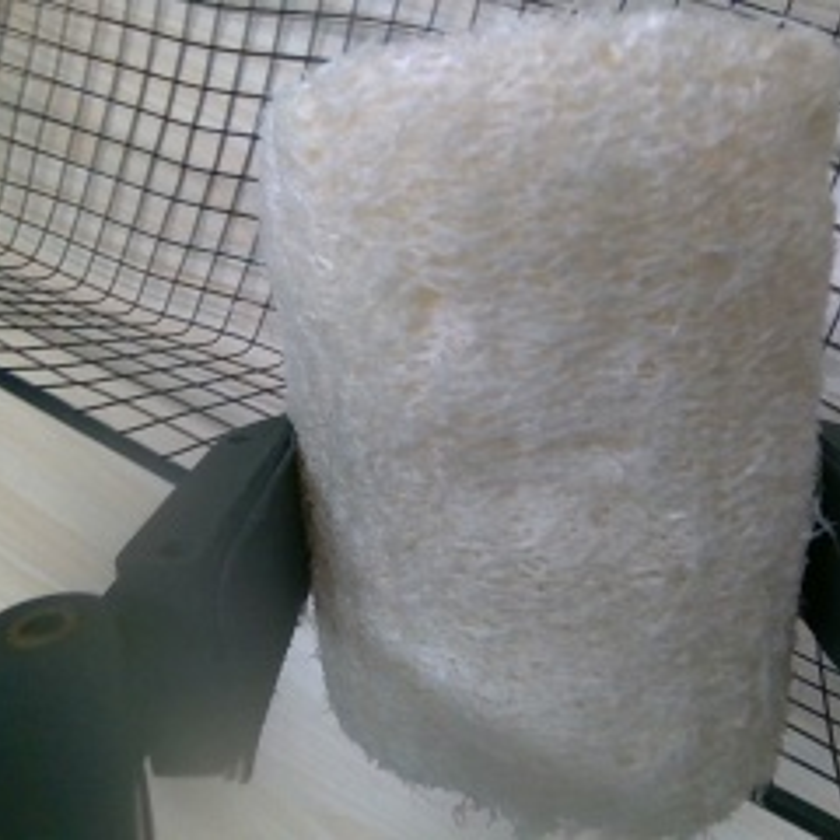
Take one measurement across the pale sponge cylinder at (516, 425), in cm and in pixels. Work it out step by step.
Actual size ≈ 4.7 cm
Opposite edges: (295, 425), (813, 425)
Size in pixels = 813 - 295 = 518 px
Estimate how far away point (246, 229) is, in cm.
24.4
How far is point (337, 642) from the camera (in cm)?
8.3
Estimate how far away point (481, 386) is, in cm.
5.9
